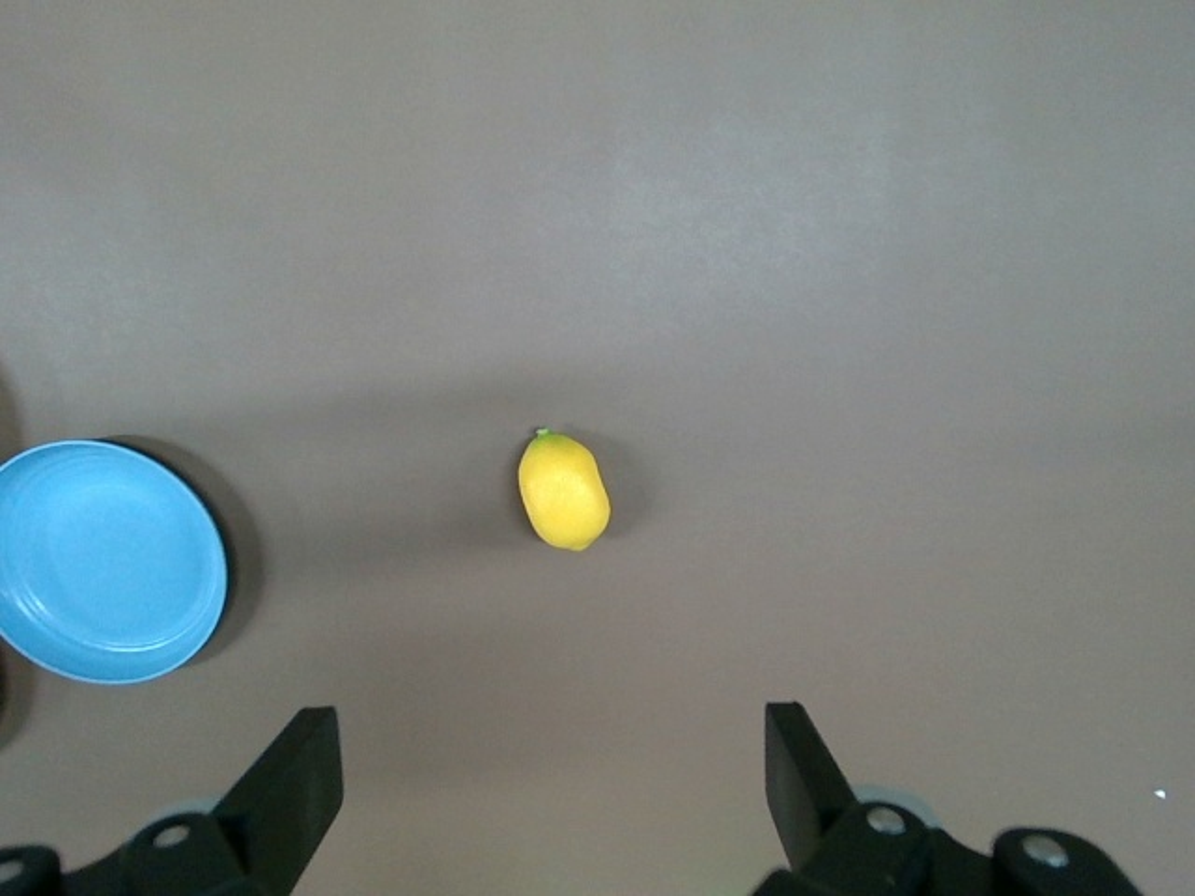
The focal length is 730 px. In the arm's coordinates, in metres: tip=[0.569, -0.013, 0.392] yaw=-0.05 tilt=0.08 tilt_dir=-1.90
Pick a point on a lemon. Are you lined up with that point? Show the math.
Lemon: at (562, 490)
Spot straight below the gripper: (594, 427)
Gap right in the picture ≈ -0.021 m
Gap up in the picture ≈ -0.035 m
Picture right, in the arm's axes = (cos(yaw), sin(yaw)) = (cos(-0.05), sin(-0.05)) = (0.999, -0.050)
Picture up, in the arm's axes = (-sin(yaw), cos(yaw)) = (0.050, 0.999)
Move = gap right × picture right + gap up × picture up = -0.021 × (0.999, -0.050) + (-0.035) × (0.050, 0.999) = (-0.023, -0.034) m
Goal = tip + move = (0.569, -0.013) + (-0.023, -0.034) = (0.546, -0.047) m
Distance to move = √((-0.023)² + (-0.034)²) = 0.041 m
Lined up (within 0.02 m)? 0.041 ≥ 0.02, so no
